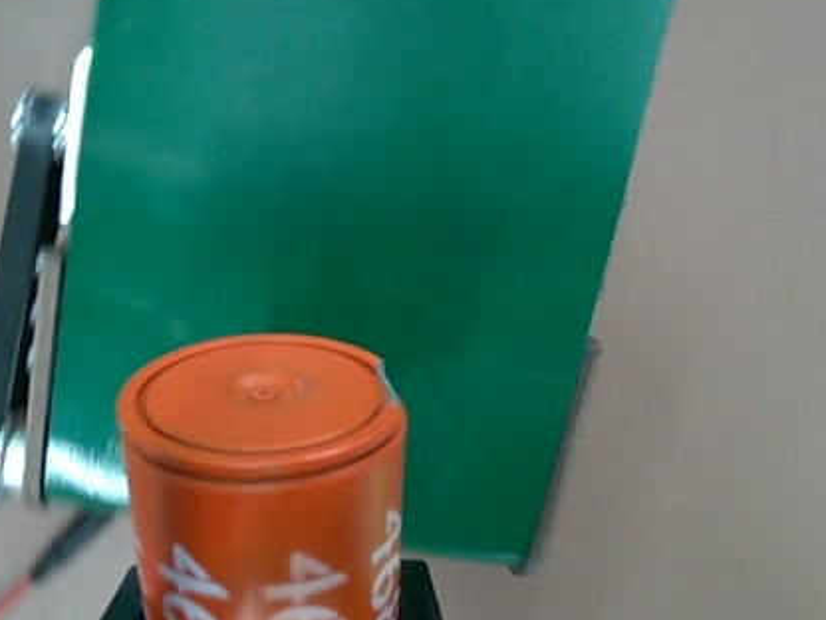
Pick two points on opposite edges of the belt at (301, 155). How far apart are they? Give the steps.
Actual size ≈ 18.0 cm
Opposite edges: (20, 100), (618, 217)
Size in pixels = √((618 − 20)² + (217 − 100)²) = 609 px
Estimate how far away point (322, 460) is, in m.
0.114
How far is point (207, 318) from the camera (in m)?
0.216
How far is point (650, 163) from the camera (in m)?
0.279
